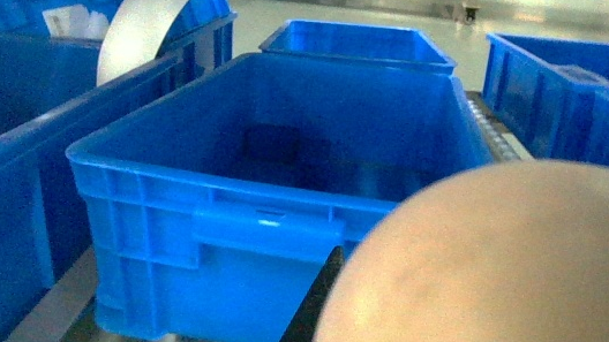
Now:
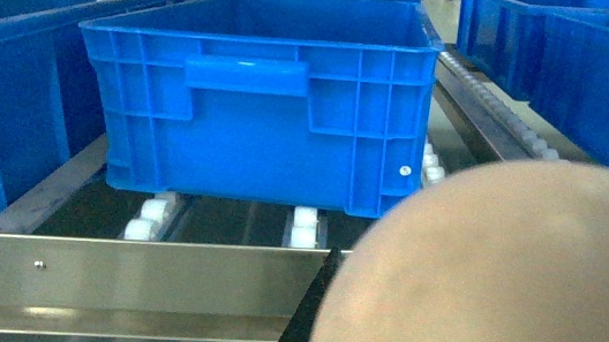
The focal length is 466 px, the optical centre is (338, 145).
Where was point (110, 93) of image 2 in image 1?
[102, 229]
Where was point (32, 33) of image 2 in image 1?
[11, 160]
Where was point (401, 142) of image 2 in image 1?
hidden
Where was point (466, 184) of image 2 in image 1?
on the gripper
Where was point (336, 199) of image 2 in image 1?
out of view
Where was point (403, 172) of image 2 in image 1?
out of view
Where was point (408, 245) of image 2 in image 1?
on the gripper
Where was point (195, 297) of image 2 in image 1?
out of view
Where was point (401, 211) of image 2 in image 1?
on the gripper
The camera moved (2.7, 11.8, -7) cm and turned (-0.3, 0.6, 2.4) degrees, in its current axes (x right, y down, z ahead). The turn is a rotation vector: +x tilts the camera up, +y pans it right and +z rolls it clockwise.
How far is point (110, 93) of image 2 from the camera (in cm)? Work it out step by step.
In image 1: (102, 229)
Lens distortion: small
Without the rotation = (102, 229) rotated by (0.3, -0.6, -2.4) degrees = (100, 237)
Disparity in y = 237 - 93 = 144 px
Pixels from centre = 237 - 145 = 92 px
Depth = (focal length * move down - pixels from centre * move ahead) / disparity = (466 * 11.8 - 92 * (-7)) / 144 = (5498.8 - (-644)) / 144 = 6142.8 / 144 = 42.7 cm
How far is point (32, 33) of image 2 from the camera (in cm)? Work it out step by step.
In image 1: (11, 160)
Lens distortion: small
Without the rotation = (11, 160) rotated by (0.3, -0.6, -2.4) degrees = (5, 172)
Disparity in y = 172 - 33 = 139 px
Pixels from centre = 172 - 145 = 27 px
Depth = (focal length * move down - pixels from centre * move ahead) / disparity = (466 * 11.8 - 27 * (-7)) / 139 = (5498.8 - (-189)) / 139 = 5687.8 / 139 = 40.9 cm
